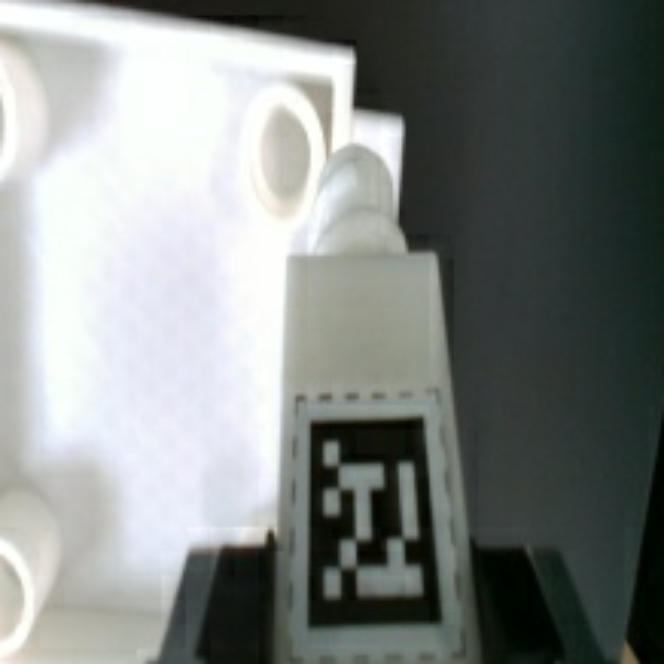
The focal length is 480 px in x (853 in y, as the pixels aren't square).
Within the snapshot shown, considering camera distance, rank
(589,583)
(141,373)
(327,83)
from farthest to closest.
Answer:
1. (589,583)
2. (141,373)
3. (327,83)

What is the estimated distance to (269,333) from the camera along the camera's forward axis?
22.4 cm

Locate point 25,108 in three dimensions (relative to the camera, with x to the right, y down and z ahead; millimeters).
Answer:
(-122, -50, 193)

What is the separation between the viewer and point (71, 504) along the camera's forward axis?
0.229 metres

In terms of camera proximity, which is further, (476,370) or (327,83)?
(476,370)

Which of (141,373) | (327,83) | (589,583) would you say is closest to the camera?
(327,83)

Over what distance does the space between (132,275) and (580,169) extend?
0.206 metres

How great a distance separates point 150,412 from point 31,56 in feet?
0.320

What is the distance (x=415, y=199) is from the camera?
220 millimetres

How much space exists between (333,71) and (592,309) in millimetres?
144

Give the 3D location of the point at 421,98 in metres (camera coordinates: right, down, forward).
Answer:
(0.040, -0.058, 0.214)

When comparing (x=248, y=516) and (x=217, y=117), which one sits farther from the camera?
(x=248, y=516)

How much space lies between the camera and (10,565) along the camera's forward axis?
8.82 inches

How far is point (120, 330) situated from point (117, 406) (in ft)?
0.068

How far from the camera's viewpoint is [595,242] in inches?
9.01

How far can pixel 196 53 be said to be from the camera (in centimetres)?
19.9

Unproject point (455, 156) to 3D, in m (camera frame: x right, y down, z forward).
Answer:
(0.056, -0.045, 0.218)

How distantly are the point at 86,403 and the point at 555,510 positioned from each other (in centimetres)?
23.2

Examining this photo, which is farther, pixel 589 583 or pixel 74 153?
pixel 589 583

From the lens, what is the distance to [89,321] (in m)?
0.217

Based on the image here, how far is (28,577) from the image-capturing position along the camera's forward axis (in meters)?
0.213

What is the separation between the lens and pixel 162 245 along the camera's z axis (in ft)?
0.705

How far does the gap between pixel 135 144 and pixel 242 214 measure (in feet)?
0.156
